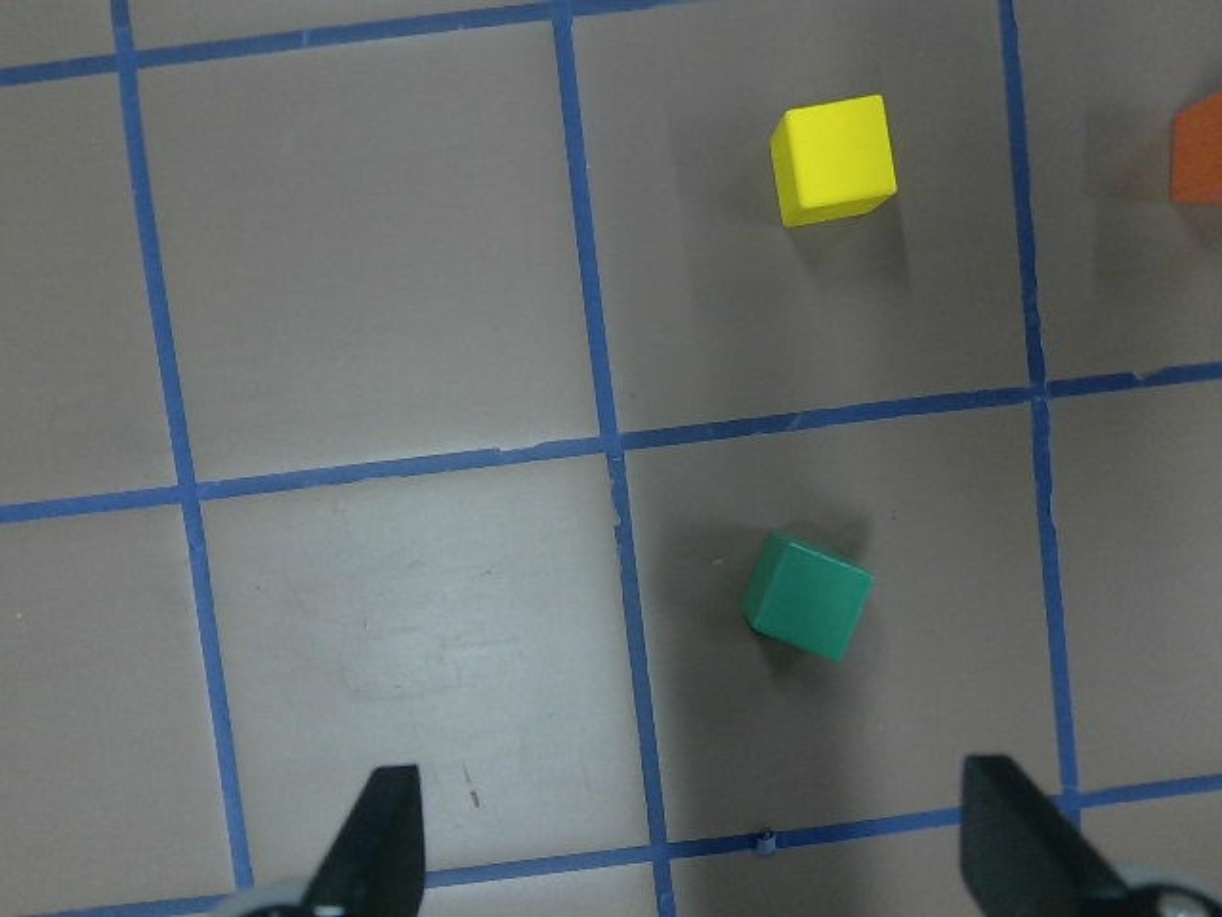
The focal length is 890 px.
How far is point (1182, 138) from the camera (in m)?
0.477
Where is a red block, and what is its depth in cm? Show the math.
Position in the image: (1194, 190)
Edge pixels: (1196, 104), (1196, 203)
Size in the image = 203 - 104 = 99 px
Actual size ≈ 5.2 cm
Depth = focal length * actual size / size in the image = 890 * 5.2 / 99 = 46.7 cm
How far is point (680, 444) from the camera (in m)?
0.493
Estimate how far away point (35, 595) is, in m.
0.493
